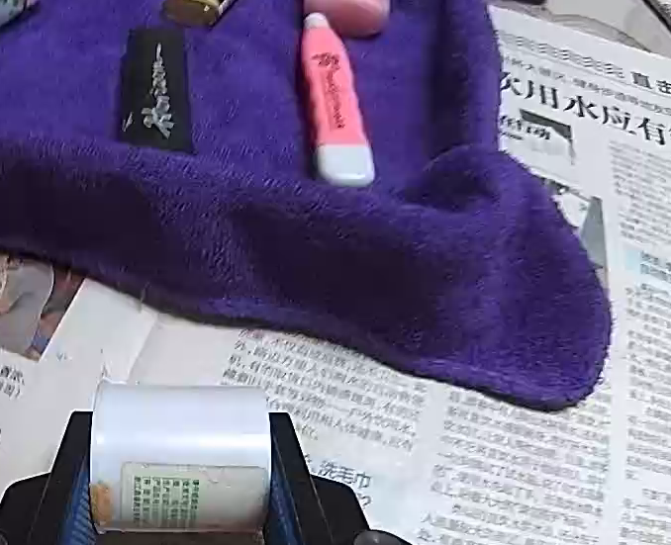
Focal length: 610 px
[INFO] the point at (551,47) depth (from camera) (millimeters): 255
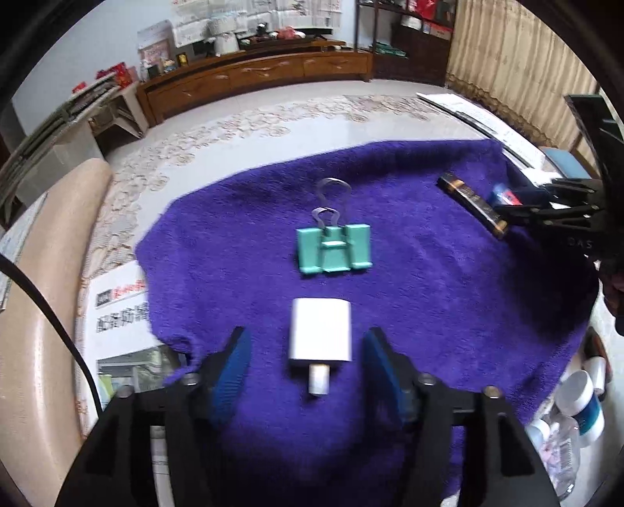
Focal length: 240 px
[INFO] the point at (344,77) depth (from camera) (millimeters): 1471
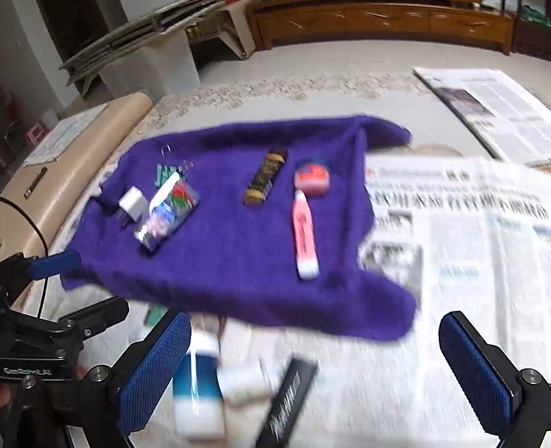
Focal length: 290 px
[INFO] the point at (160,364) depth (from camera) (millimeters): 85
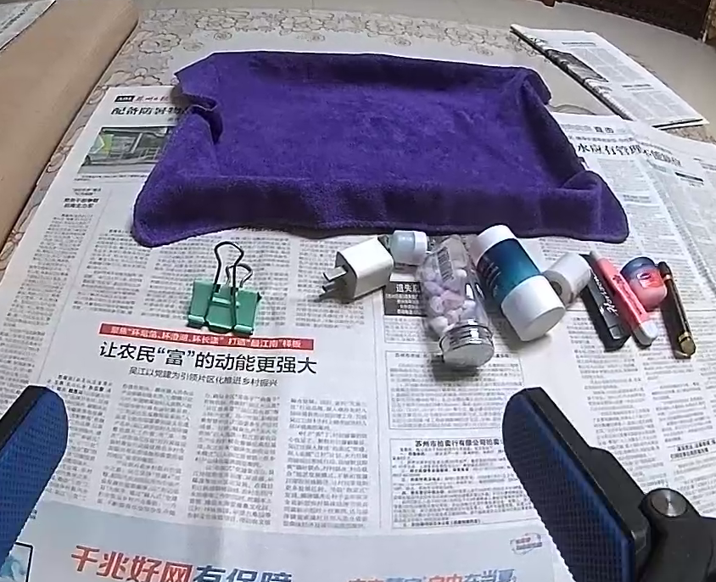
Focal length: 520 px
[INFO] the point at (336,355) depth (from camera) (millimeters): 311
